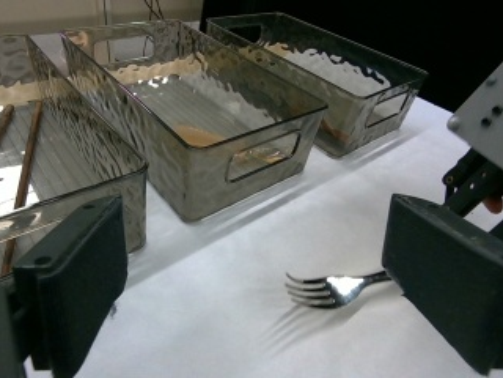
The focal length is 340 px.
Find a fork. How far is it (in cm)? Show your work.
Position in the image: (330, 292)
Endpoints: (337, 277), (338, 307)
Size in pixels = √((338 - 337)² + (307 - 277)²) = 30 px
Actual size ≈ 2.2 cm
Distance from the camera = focal length × actual size / size in pixels = 340 × 2.2 / 30 = 24.9 cm
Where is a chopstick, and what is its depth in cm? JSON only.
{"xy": [22, 189], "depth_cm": 28.2}
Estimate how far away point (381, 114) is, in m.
0.40
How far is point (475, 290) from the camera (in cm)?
6.7
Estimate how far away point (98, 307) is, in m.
0.08
